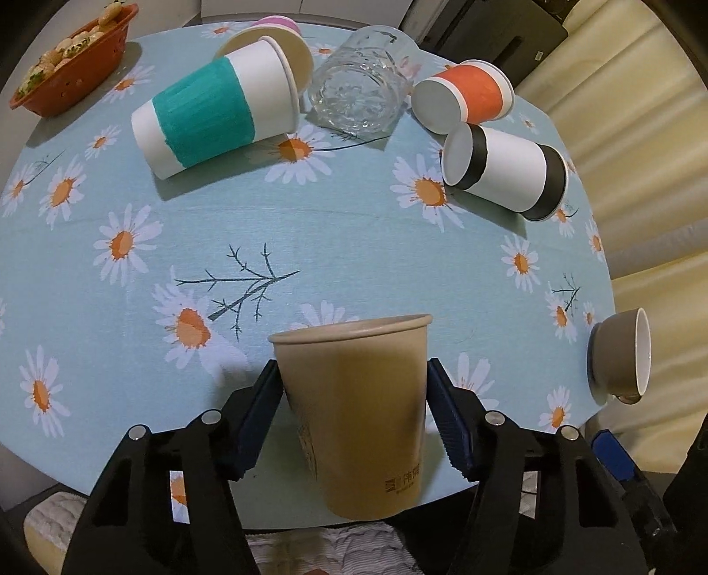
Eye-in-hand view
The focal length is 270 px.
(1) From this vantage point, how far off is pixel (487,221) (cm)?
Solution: 21
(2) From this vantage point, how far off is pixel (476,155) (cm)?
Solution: 15
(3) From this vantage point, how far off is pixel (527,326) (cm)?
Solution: 20
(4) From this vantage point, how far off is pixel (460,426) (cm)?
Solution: 7
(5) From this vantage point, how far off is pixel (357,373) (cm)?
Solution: 8
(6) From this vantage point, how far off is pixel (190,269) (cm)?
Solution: 13
